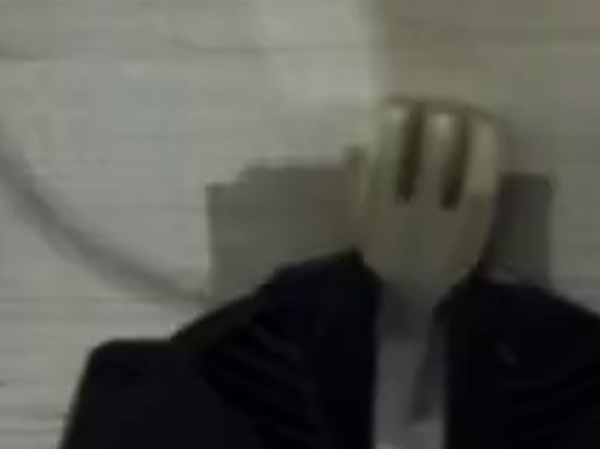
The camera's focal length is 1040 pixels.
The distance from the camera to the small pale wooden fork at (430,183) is 20.0 cm.
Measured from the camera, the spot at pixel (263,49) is 18.7 cm away.
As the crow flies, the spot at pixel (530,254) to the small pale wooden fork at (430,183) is 2.4 cm.
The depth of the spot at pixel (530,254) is 19.9 cm.
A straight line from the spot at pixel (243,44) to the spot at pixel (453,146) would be 4.3 cm long.
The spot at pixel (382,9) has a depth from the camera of 18.2 cm.
